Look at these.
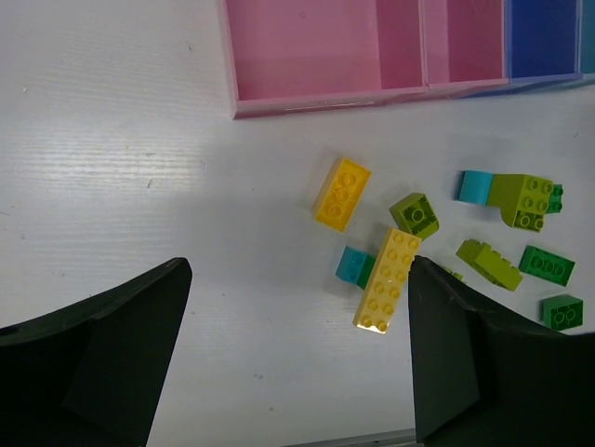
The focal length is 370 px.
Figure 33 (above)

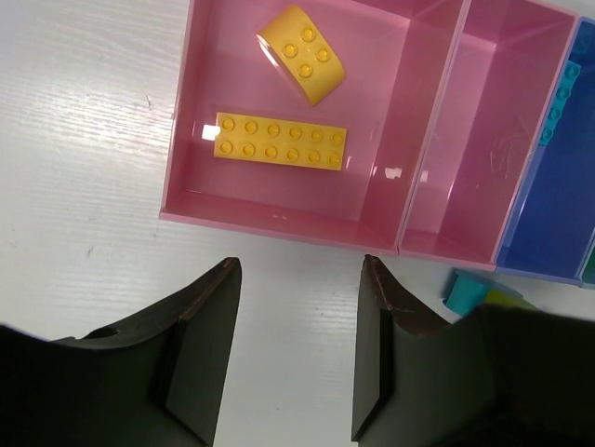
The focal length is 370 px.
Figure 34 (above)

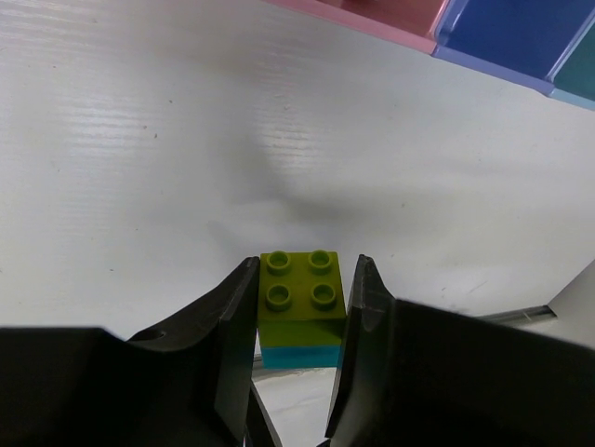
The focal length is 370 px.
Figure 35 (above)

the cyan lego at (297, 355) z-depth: 147 mm
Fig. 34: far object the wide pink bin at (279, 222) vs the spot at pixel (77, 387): The wide pink bin at (279, 222)
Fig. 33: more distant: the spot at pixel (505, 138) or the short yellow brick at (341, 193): The spot at pixel (505, 138)
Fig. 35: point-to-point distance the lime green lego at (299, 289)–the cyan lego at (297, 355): 29 mm
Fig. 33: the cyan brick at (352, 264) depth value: 351 mm
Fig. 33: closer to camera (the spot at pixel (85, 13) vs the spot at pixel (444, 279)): The spot at pixel (444, 279)
